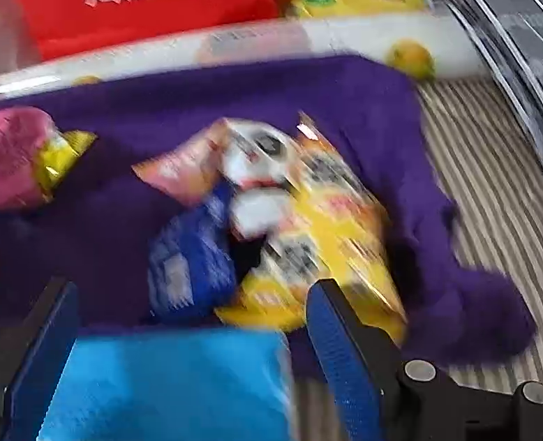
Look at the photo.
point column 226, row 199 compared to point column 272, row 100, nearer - Point column 226, row 199.
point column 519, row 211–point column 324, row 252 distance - 15.6 cm.
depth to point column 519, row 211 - 22.7 cm.
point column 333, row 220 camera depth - 14.6 cm.
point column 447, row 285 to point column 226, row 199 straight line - 10.5 cm.
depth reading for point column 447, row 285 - 15.6 cm.
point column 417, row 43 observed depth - 29.5 cm.
